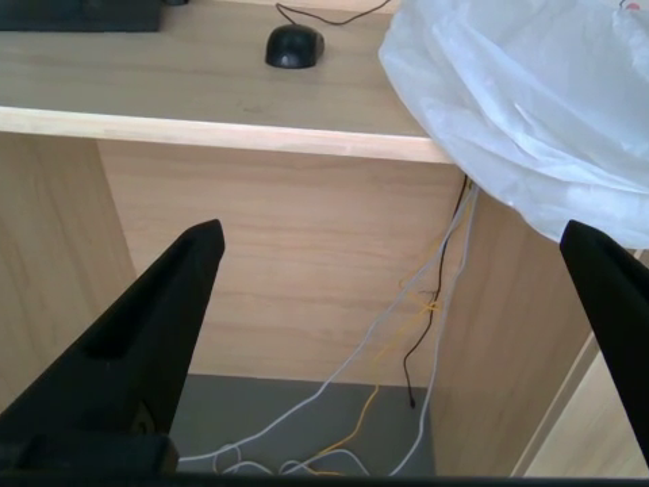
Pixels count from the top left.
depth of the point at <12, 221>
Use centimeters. approx. 64.8 cm
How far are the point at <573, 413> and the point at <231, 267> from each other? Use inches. approx. 28.3 in
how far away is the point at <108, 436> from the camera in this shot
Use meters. approx. 0.068 m
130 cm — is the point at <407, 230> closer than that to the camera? yes
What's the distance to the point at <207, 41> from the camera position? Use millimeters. approx. 474 mm
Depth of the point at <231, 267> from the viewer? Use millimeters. approx. 983 mm
